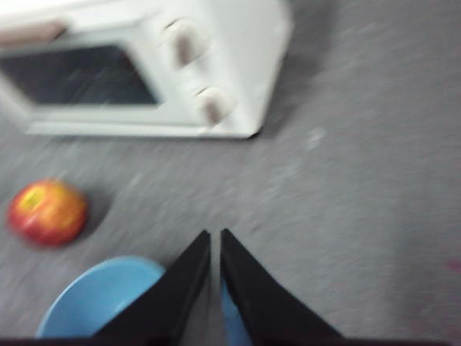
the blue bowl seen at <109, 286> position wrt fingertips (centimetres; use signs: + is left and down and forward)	9, 15, 15
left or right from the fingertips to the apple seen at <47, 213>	left
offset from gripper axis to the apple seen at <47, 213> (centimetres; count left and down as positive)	17, 12
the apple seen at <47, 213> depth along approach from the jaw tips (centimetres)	22
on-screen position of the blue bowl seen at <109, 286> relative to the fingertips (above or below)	below
